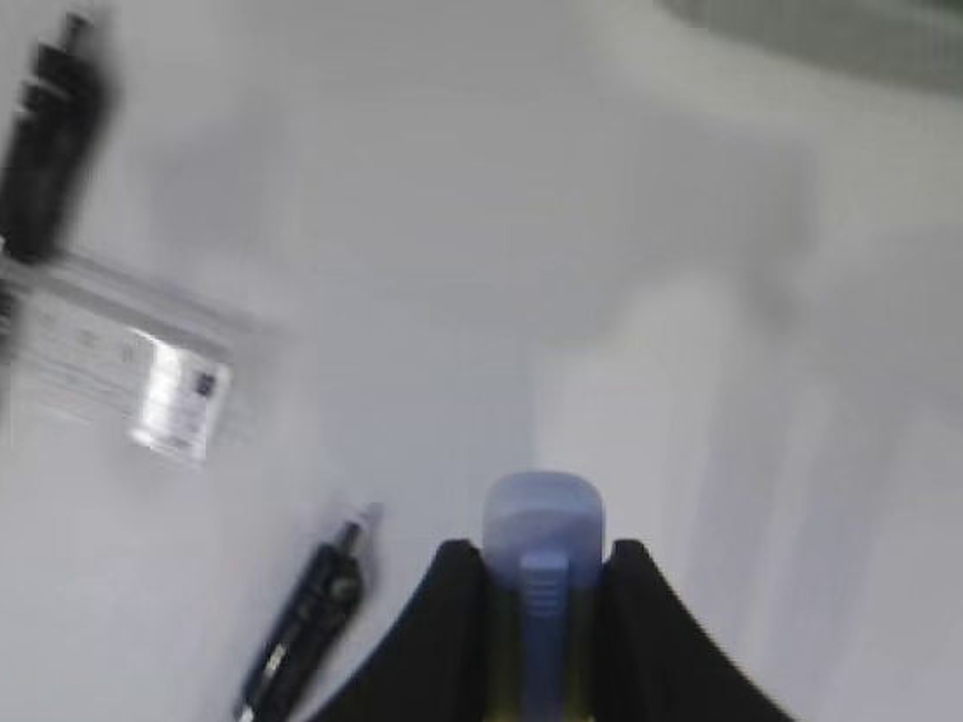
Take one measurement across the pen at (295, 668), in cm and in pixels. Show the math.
Real span ≈ 1.5 cm
Edge pixels: (261, 650), (314, 678)
Span in the image = √((314 − 261)² + (678 − 650)²) = 60 px
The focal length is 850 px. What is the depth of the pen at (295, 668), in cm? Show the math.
Depth = focal length × real span ÷ span in the image = 850 × 1.5 ÷ 60 = 21.2 cm
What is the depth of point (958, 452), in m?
0.215
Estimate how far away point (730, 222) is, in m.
0.208
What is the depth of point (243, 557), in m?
0.222
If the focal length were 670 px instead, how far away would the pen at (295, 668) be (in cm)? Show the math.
Depth = focal length × real span ÷ span in the image = 670 × 1.5 ÷ 60 = 16.8 cm
